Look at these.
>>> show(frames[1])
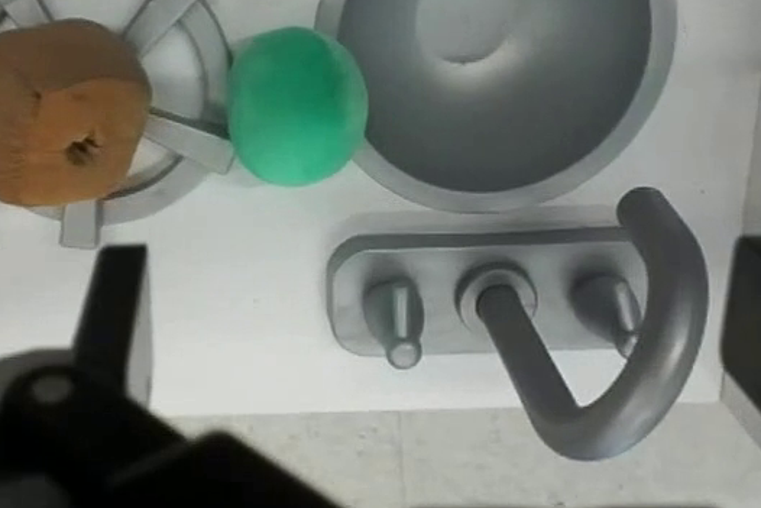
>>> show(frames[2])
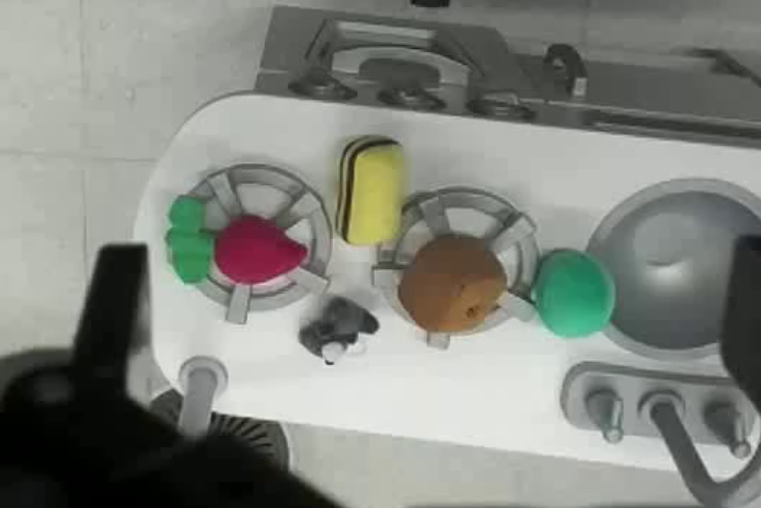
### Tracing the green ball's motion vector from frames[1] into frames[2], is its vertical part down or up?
Down.

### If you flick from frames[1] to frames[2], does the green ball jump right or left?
Right.

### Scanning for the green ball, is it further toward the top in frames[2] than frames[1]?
No.

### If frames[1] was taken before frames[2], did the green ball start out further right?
No.

